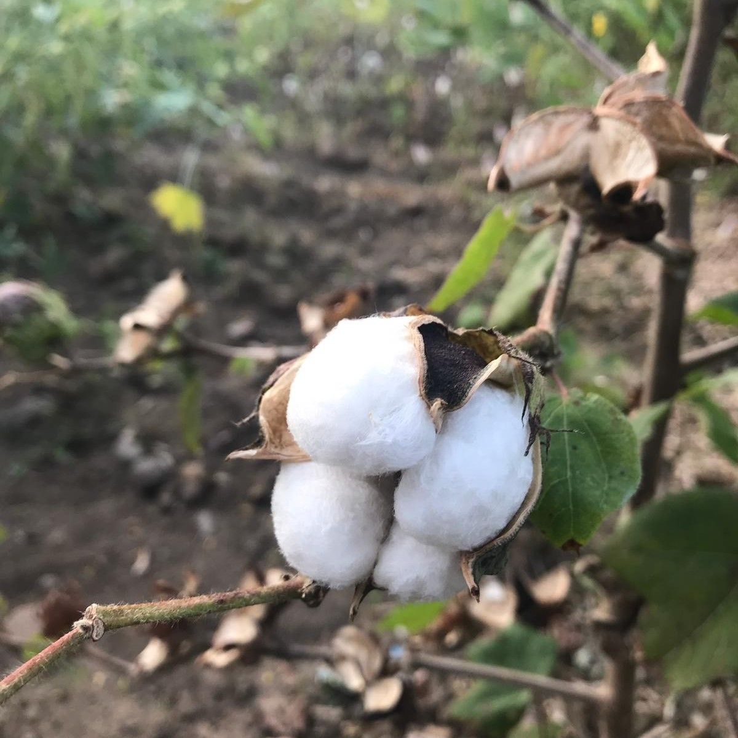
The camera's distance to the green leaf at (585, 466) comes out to 0.267 m.
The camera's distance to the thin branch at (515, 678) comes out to 0.460 m.
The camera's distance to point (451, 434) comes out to 0.229 m.
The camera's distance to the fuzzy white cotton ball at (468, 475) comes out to 0.225 m.
